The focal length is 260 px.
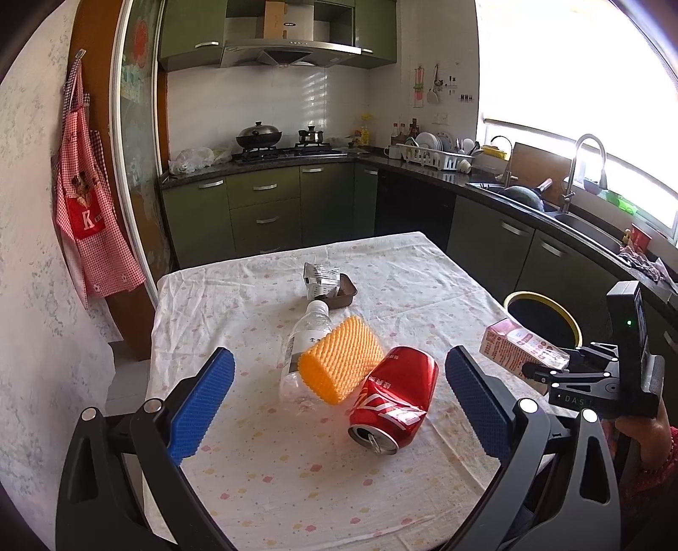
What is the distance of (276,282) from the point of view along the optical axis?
1.587ft

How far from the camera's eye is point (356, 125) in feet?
6.68

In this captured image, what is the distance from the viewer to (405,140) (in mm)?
1602

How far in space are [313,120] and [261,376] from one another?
6.957ft

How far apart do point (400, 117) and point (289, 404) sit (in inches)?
82.74

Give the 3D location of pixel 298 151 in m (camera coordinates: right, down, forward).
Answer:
(-0.258, -0.867, 1.617)

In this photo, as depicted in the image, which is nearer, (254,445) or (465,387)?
(465,387)

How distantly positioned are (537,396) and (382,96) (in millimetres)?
2308

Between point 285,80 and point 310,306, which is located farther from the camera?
point 285,80

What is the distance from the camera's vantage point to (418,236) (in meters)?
0.62

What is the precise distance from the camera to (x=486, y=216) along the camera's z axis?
0.90m

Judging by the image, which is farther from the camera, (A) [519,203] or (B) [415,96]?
(B) [415,96]

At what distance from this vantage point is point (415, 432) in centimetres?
20.5

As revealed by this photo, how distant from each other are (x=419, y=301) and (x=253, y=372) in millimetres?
296

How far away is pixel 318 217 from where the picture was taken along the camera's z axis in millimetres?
1754

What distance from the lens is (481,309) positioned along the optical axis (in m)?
0.42

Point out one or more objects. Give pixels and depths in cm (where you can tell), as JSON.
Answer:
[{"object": "silver wrapper", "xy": [318, 280], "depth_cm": 38.9}, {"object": "orange foam net sleeve", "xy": [339, 364]}, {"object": "clear plastic bottle", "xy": [305, 339]}, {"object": "trash bin", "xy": [572, 322]}]

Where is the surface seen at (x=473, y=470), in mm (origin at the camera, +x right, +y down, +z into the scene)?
(144, 201, 190)
